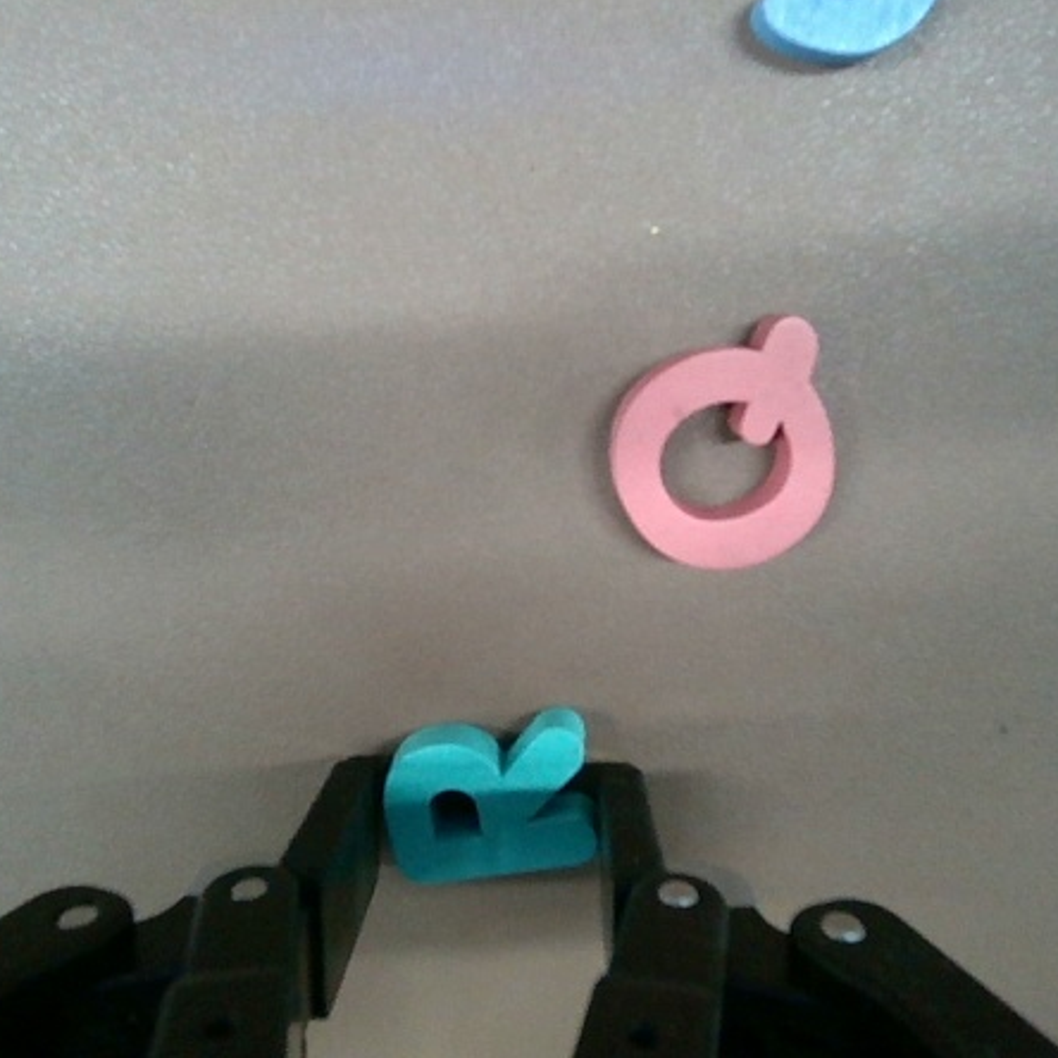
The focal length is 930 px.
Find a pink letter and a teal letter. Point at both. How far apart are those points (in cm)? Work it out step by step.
Pink letter: at (725, 458), depth ~ 14.1 cm
Teal letter: at (487, 801), depth ~ 14.6 cm
Gap in the image plane ~ 6.5 cm
Depth gap = 14.6 - 14.1 = 0.5 cm
Distance = sqrt(gap in the image plane**2 + depth gap**2) = sqrt(6.5**2 + 0.5**2) = 6.5 cm
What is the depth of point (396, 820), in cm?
14.8
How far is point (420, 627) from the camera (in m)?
0.148
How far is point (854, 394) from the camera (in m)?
0.139
